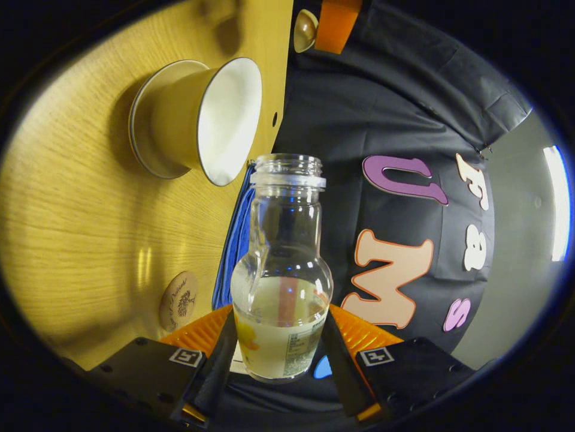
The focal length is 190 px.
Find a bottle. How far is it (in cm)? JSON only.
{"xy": [282, 282], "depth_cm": 9.2}
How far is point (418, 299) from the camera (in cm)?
51.2
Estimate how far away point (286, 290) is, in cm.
9.2
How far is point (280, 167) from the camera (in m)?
0.090
